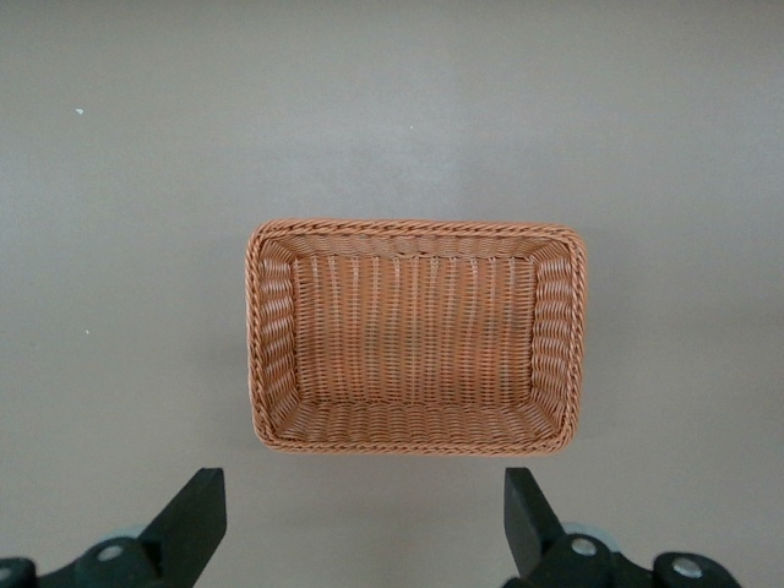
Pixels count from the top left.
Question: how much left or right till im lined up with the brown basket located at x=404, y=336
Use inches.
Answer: 0.8 in right.

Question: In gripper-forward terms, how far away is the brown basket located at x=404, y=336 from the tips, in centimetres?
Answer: 38.0 cm.

